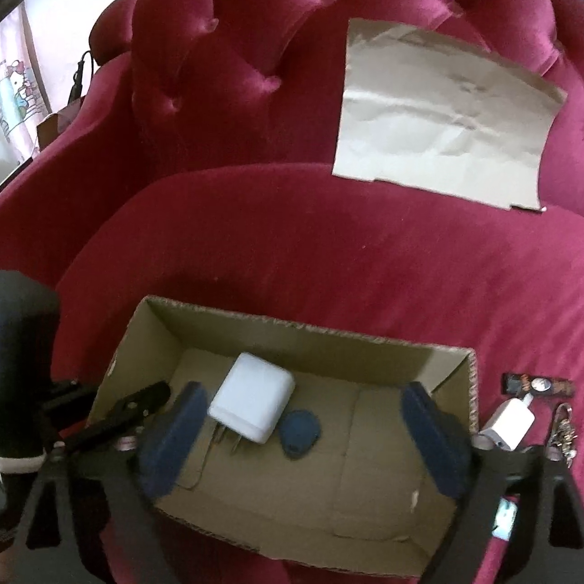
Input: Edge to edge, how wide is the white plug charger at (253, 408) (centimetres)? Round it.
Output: 4 cm
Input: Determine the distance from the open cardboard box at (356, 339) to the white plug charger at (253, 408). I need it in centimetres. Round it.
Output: 8 cm
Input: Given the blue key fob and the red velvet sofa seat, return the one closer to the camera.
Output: the blue key fob
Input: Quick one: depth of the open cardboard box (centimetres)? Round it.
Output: 14 cm
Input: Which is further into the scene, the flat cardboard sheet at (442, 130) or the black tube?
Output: the flat cardboard sheet
